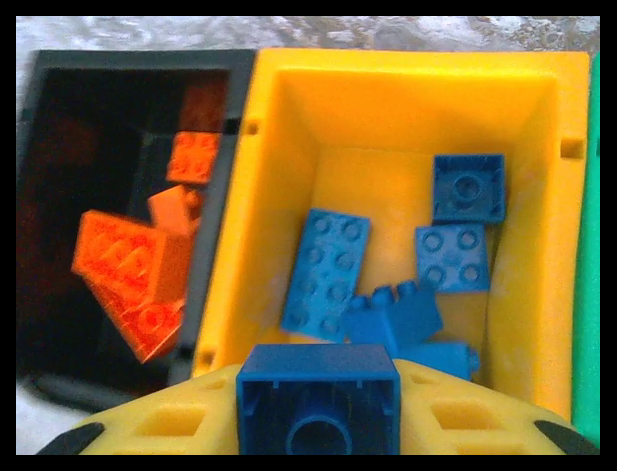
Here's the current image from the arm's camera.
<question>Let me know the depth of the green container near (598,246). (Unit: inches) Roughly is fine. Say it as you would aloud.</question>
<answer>four inches</answer>
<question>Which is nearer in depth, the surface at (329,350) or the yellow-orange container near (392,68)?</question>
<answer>the surface at (329,350)</answer>
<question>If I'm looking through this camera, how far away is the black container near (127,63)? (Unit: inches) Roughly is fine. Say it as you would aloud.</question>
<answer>seven inches</answer>
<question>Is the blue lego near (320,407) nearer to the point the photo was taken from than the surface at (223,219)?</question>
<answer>yes</answer>
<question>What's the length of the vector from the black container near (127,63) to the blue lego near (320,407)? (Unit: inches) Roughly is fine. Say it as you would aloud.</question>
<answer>seven inches</answer>
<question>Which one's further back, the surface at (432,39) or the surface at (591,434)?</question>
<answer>the surface at (432,39)</answer>
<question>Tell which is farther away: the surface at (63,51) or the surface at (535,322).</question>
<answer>the surface at (63,51)</answer>
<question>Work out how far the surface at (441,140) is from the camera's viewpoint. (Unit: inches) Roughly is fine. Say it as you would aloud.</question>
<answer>seven inches</answer>
